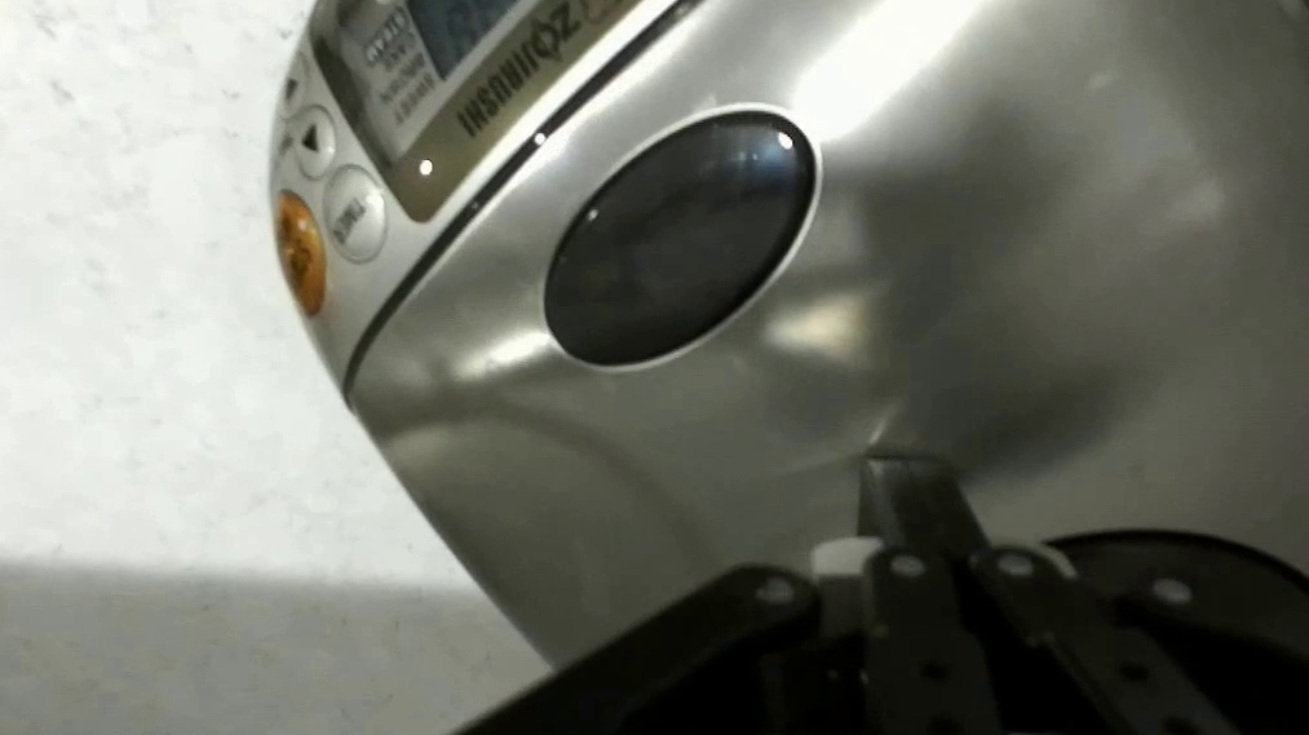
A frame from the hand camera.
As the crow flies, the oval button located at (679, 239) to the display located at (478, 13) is 6.2 centimeters.
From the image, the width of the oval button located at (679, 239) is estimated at 3.2 centimeters.
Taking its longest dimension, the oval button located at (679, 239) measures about 5.8 centimeters.
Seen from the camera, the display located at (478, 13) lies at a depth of 18.0 centimeters.
